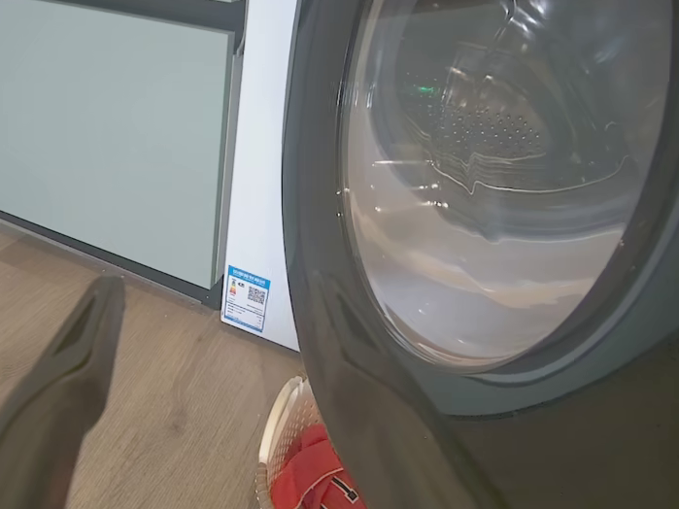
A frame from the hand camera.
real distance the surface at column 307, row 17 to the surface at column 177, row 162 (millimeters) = 273
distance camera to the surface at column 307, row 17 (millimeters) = 436
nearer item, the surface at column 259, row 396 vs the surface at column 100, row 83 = surface at column 100, row 83
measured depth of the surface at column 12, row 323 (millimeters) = 714
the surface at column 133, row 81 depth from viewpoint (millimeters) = 559
